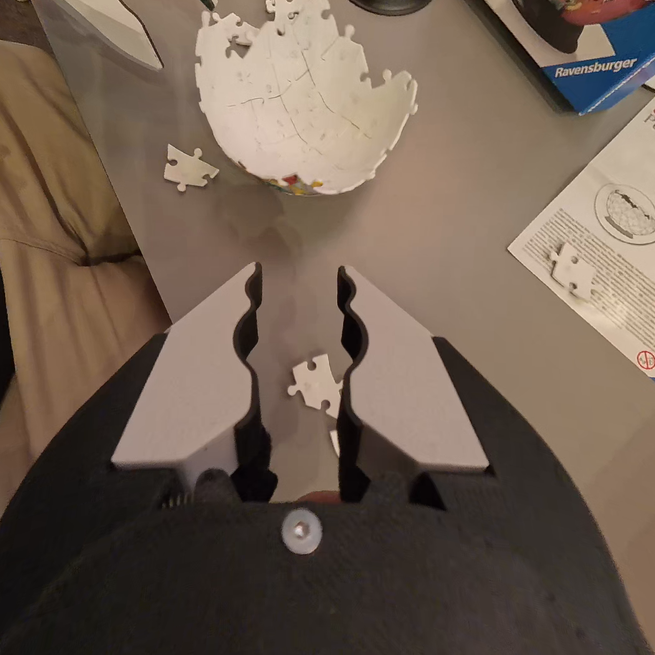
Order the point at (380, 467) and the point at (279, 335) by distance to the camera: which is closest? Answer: point at (380, 467)
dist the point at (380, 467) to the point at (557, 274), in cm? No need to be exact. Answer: 23
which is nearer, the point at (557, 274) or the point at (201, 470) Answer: point at (201, 470)
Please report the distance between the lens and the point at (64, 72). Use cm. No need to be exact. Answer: 22
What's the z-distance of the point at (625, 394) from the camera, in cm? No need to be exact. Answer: 23
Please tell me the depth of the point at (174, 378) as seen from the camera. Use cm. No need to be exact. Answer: 8
